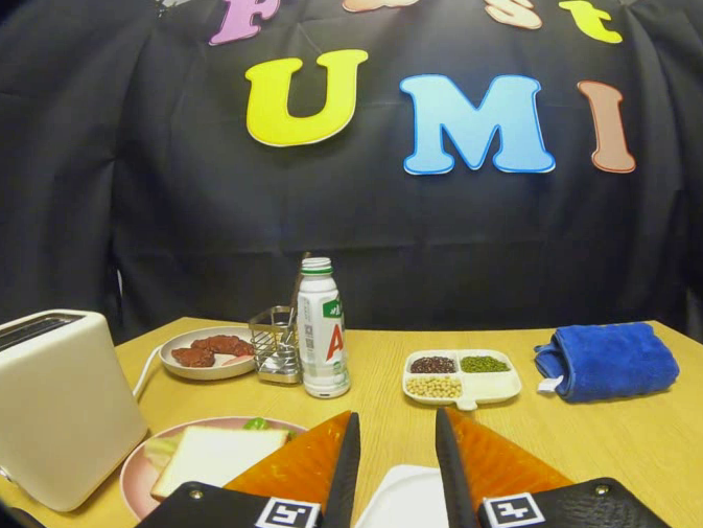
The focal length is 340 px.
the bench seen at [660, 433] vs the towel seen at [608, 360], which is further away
towel

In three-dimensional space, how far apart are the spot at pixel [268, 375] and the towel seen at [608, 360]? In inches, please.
18.2

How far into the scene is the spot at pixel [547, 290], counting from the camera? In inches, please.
27.6

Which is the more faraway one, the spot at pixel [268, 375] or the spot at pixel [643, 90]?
spot at pixel [643, 90]

